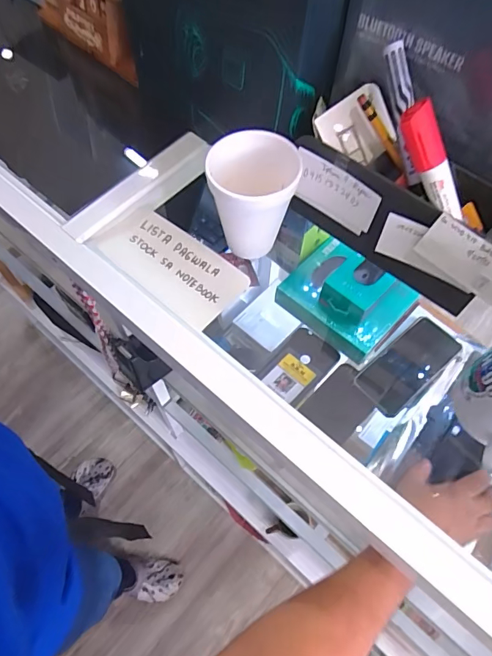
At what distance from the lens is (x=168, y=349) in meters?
0.374

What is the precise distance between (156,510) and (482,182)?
3.993 ft

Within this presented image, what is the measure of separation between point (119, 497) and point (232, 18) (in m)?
1.231

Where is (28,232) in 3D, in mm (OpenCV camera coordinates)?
(-223, -95, 435)

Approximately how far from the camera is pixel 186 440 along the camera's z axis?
41.79 inches

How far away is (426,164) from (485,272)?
0.303 ft

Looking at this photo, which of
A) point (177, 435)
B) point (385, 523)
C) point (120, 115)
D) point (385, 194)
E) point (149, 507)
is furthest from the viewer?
point (149, 507)

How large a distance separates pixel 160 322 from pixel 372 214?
0.209 meters

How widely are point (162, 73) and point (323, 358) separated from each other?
1.340 ft

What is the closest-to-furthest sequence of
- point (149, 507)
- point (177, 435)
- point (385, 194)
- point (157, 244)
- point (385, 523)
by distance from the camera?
point (385, 523)
point (385, 194)
point (157, 244)
point (177, 435)
point (149, 507)

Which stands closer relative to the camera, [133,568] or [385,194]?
[385,194]

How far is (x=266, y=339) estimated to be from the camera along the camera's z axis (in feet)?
2.989

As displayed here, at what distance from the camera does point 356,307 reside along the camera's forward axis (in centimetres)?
61.0

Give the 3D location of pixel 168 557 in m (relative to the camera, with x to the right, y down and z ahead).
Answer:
(-0.232, 0.695, 1.185)

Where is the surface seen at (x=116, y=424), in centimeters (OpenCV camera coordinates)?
(-43.7, 32.9, 136.9)

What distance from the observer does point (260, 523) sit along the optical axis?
3.151ft

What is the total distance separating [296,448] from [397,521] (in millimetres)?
93

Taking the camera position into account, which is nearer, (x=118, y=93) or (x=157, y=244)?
(x=157, y=244)

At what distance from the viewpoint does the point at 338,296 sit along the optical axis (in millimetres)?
622

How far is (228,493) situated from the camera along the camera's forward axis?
40.02 inches

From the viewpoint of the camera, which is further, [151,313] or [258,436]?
[151,313]

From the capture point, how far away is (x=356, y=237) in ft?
1.372

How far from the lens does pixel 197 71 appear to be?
1.425ft
